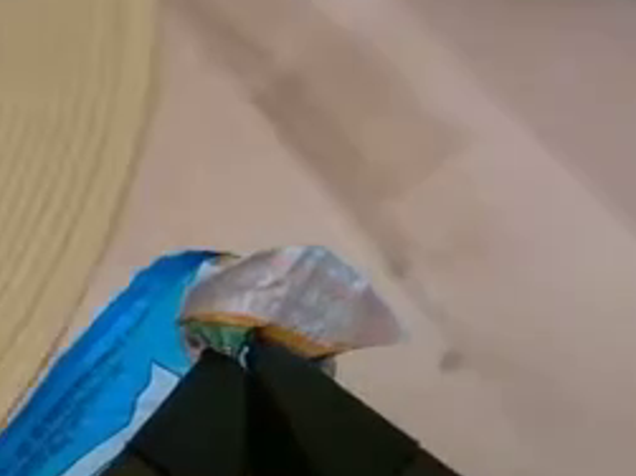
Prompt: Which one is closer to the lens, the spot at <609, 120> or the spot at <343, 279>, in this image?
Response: the spot at <343, 279>

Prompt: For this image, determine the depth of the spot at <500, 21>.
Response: roughly 22.8 centimetres

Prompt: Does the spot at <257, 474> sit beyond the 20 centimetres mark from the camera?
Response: no

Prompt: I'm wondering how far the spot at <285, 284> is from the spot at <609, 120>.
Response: roughly 12.7 centimetres

